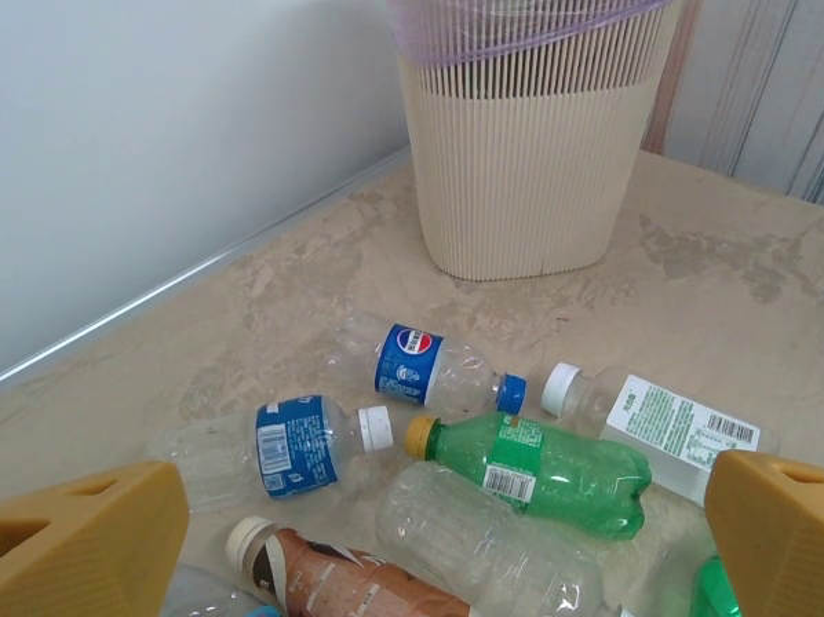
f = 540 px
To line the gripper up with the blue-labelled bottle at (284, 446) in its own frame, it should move 10.1 centimetres to the left and 17.8 centimetres down.
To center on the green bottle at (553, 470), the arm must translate right.
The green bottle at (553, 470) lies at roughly 33.3 centimetres from the camera.
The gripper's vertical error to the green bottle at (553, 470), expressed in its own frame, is 17.9 centimetres down.
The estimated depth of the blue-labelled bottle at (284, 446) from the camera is 35.0 centimetres.
